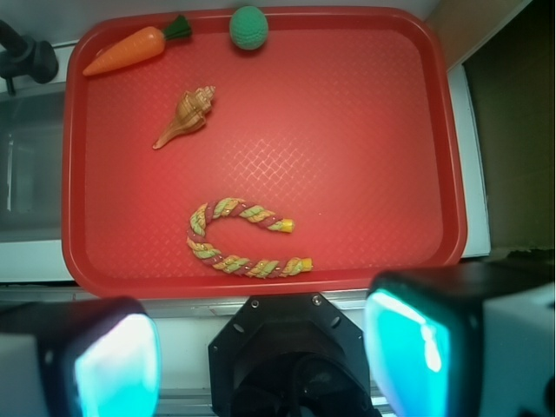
[request] Work out how far the carrot at <130, 49> is from the camera's viewpoint. Give it in mm.
[reply] 279mm
[request] Any idea how far the seashell at <185, 115> is from the carrot at <130, 49>? Give it in mm.
[reply] 98mm
[request] How far is the point at <419, 135> from me, looking through this camera? Give it in mm.
[reply] 294mm
[request] Determine whether the seashell at <185, 115> is located at a distance greater than 500mm from the camera. Write 1 for yes and 0 for no.
[reply] 0
[request] How far off is the point at <286, 77> from whoever took this picture? Give it in mm.
[reply] 296mm
[request] How far does the red tray at <365, 130> lie from the point of view of this shot? Give it in mm.
[reply] 293mm
[request] What's the depth of the point at <268, 189> in this frame? Give it in mm.
[reply] 283mm
[request] How much is the distance from the point at <82, 215> to the red tray at <365, 130>? Give it in mm.
[reply] 297mm
